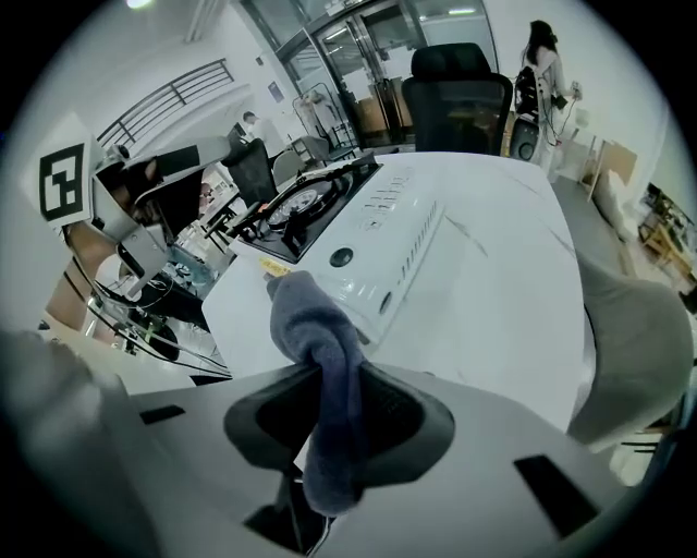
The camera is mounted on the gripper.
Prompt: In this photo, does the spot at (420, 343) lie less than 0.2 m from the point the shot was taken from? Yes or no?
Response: yes

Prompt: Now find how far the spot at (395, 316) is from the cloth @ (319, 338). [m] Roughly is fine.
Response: It's about 0.12 m.

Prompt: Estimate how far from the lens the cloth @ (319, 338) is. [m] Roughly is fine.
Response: Estimated at 0.10 m.

